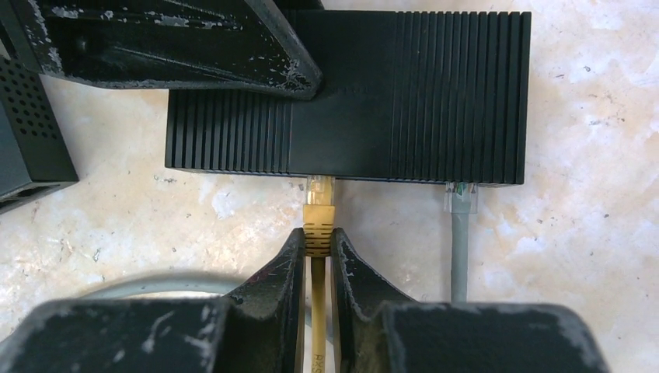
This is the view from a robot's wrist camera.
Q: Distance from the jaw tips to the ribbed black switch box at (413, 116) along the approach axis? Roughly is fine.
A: About 2 centimetres along the axis.
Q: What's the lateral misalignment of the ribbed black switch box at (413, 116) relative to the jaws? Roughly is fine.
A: Approximately 4 centimetres right.
